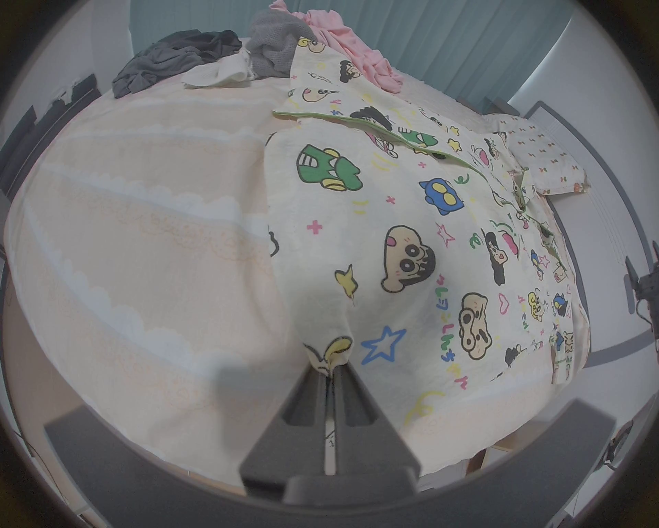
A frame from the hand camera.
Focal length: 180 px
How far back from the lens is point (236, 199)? Roughly 9.9 cm.
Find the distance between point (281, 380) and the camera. Estimated at 7.0 cm.
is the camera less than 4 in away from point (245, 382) yep
